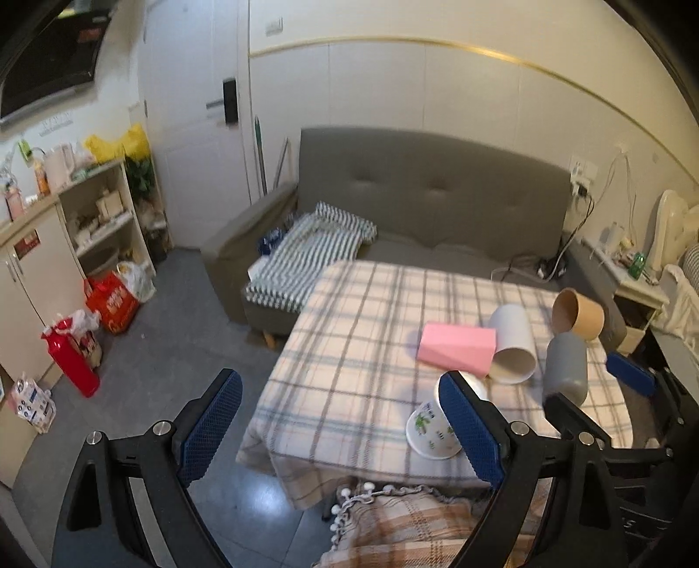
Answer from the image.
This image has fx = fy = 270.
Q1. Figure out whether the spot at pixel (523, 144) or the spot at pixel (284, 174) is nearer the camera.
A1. the spot at pixel (523, 144)

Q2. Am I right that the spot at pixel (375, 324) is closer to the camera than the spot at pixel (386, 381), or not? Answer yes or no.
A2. no

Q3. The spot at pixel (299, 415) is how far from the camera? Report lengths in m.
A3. 0.284 m

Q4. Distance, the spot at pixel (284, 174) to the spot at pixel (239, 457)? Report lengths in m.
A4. 1.189 m

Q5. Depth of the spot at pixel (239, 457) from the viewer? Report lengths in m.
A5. 0.348 m

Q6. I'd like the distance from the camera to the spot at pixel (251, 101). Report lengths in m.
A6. 0.980 m

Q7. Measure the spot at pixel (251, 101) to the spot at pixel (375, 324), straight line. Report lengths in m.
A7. 1.235 m

